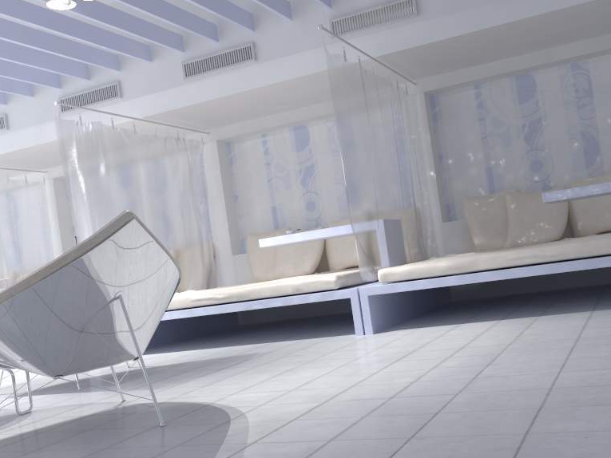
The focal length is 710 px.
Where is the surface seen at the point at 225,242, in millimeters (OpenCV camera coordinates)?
(-806, 143, 7239)

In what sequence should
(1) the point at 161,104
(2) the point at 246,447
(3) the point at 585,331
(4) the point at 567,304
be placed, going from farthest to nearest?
(1) the point at 161,104 > (4) the point at 567,304 > (3) the point at 585,331 > (2) the point at 246,447

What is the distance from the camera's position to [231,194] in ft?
24.2

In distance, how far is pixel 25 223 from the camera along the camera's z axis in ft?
25.8

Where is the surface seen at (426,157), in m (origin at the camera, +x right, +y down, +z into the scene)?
(1.08, -0.64, 6.31)

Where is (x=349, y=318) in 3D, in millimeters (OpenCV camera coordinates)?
(369, 753, 5902)

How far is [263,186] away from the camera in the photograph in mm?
7268

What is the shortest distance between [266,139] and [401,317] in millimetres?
2984

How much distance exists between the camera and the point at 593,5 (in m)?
4.87

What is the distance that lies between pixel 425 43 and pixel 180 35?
7.14 feet

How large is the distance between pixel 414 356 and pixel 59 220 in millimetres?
6024

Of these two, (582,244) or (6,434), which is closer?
(6,434)

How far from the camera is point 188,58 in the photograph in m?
6.20

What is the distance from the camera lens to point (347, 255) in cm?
644

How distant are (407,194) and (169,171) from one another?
229 cm

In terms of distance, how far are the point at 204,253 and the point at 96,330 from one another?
4289 millimetres

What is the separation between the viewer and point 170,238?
6449 millimetres

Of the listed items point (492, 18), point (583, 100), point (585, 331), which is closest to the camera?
point (585, 331)

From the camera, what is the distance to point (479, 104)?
6.30 meters

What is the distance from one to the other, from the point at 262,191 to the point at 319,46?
79.0 inches

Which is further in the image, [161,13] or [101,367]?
[161,13]

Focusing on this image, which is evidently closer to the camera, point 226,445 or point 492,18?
point 226,445

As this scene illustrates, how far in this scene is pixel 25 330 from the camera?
2.43 meters
